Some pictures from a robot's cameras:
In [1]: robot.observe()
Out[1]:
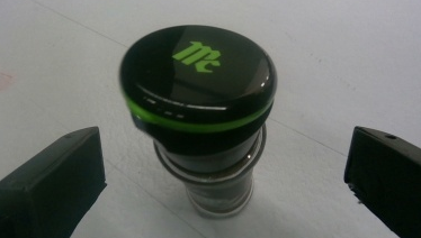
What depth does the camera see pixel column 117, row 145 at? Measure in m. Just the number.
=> 0.180
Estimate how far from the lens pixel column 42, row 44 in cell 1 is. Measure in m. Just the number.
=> 0.246
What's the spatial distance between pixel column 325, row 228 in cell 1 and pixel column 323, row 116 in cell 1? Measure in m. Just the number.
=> 0.076
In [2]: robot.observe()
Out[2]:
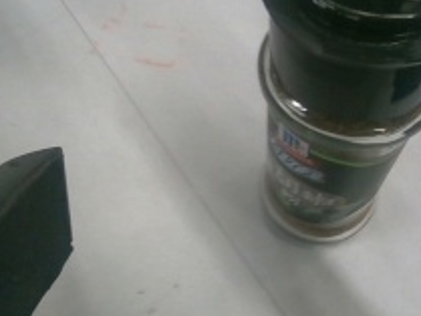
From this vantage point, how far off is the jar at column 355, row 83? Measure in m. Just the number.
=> 0.077
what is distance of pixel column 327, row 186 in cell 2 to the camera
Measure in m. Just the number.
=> 0.115
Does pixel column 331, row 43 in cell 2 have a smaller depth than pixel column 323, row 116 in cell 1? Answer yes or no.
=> yes
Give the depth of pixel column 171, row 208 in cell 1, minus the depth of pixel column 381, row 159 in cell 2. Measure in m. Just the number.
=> 0.052
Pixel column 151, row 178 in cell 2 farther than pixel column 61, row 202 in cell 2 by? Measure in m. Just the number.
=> 0.091
